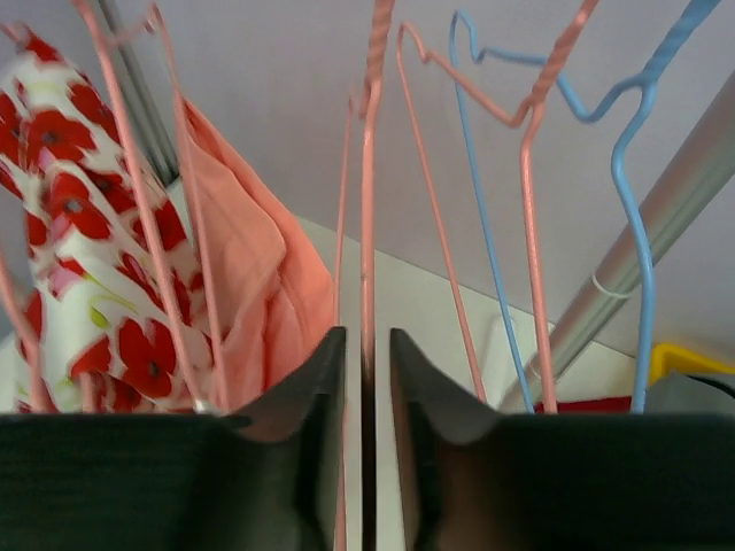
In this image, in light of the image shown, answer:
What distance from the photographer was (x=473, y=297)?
0.637 meters

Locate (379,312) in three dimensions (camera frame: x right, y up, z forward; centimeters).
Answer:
(1.0, -4.4, 61.5)

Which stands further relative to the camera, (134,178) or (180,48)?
(180,48)

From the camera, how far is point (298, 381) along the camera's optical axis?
0.098 metres

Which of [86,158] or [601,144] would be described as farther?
[601,144]

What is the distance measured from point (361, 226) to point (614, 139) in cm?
35.1

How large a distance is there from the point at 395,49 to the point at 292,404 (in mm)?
412

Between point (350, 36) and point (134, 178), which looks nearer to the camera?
point (134, 178)

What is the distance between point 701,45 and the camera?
0.317 meters

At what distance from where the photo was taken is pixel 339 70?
468 mm

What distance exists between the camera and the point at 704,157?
15.3 centimetres

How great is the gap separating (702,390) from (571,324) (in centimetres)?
27.3

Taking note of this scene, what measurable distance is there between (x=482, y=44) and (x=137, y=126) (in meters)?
0.524

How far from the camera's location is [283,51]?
480 mm

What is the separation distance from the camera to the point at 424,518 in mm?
64

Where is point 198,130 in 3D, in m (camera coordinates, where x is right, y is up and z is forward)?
(-0.136, 0.117, 0.349)

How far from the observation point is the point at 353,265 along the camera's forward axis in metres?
0.656

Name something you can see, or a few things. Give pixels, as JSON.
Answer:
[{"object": "pink hanger wire", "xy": [370, 172]}, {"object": "blue hanger", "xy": [632, 218]}]
